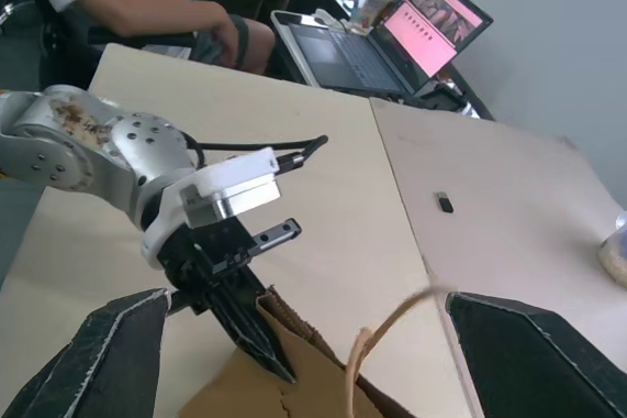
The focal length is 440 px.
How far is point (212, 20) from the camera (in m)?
0.839
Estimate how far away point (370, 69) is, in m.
1.083
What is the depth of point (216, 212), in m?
0.206
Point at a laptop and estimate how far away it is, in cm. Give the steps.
Pixel: (429, 25)
Edge pixels: (312, 70), (492, 21)
Size in pixels = √((492 - 312)² + (70 - 21)²) = 187 px
True size ≈ 41.6 cm
Distance from the camera = focal length · true size / size in pixels = 440 · 41.6 / 187 = 97.9 cm
